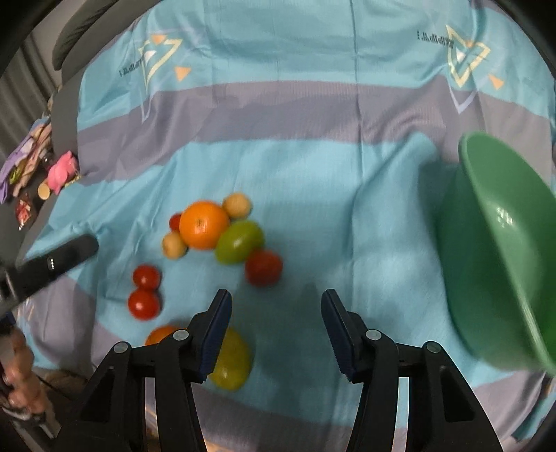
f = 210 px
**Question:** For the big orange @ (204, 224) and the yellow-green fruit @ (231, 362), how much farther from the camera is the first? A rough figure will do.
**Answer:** approx. 5 cm

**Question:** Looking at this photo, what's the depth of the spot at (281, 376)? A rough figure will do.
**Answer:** approx. 12 cm

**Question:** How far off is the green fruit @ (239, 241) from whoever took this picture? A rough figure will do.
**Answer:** approx. 16 cm

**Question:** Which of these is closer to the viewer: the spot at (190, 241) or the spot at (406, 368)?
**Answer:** the spot at (406, 368)

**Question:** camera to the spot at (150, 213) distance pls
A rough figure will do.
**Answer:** approx. 20 cm

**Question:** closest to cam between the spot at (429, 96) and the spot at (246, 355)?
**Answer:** the spot at (246, 355)

